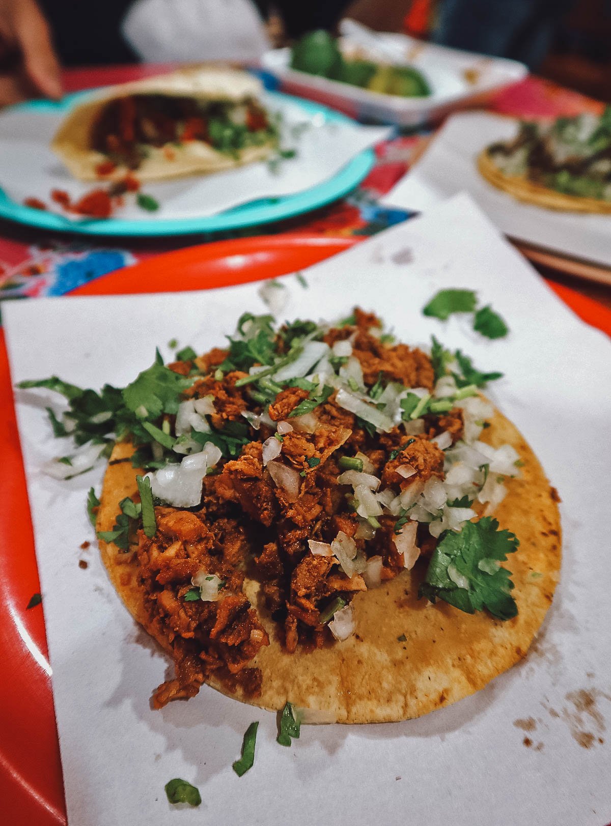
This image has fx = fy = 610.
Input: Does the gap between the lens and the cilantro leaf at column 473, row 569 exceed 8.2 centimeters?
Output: yes
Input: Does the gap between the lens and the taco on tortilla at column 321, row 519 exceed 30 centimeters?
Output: no
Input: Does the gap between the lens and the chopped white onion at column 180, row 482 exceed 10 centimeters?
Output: yes
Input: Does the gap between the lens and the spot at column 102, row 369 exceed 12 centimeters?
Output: yes
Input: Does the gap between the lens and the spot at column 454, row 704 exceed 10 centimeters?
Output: yes
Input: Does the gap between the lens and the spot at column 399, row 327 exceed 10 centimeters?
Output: yes
